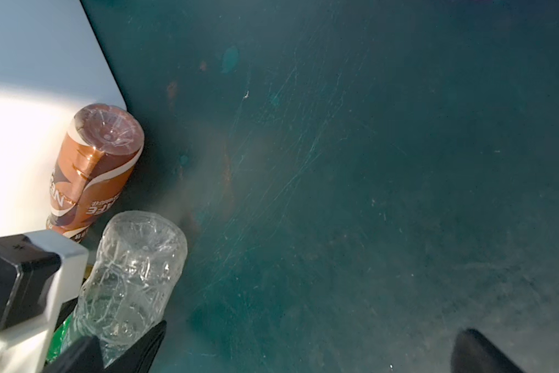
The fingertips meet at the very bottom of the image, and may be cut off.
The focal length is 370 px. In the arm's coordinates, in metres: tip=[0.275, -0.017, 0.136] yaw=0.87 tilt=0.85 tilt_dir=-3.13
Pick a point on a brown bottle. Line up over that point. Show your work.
Brown bottle: pixel (100, 151)
Where the gripper would land: (405, 273)
Error right in the picture: about -0.205 m
Error up in the picture: about 0.071 m
Picture right, in the arm's axes = (cos(yaw), sin(yaw)) = (cos(0.87), sin(0.87)) = (0.645, 0.764)
Picture up, in the arm's axes = (-sin(yaw), cos(yaw)) = (-0.764, 0.645)
Move = error right * picture right + error up * picture up = -0.205 * (0.645, 0.764) + 0.071 * (-0.764, 0.645) = (-0.186, -0.111) m
New position = tip + move = (0.275, -0.017) + (-0.186, -0.111) = (0.089, -0.128) m
Length of the move = sqrt((-0.186)^2 + (-0.111)^2) = 0.217 m
Lined up already (within 0.02 m)? 0.217 >= 0.02, so no
